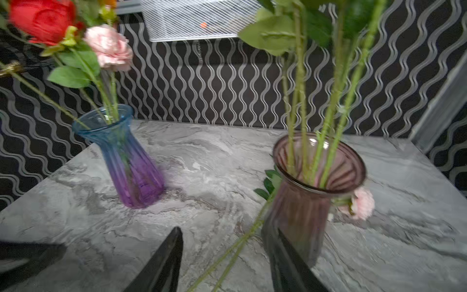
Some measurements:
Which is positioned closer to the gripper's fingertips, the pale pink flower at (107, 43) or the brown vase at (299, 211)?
brown vase
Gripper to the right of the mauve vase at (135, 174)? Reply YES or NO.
YES.
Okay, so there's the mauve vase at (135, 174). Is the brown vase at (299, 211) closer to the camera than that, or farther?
closer
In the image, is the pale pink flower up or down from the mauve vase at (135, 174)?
up
